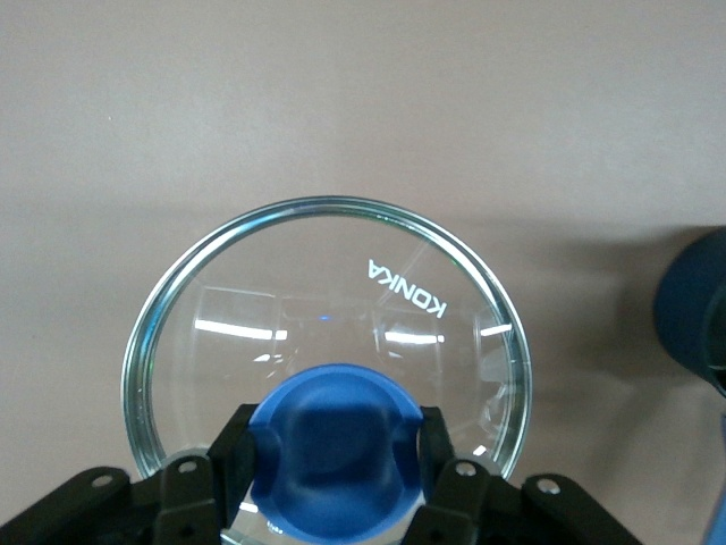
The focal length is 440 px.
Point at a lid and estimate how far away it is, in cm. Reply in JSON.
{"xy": [301, 284], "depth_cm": 41.3}
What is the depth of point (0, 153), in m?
0.438
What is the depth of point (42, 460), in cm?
50.6
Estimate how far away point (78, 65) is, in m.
0.419
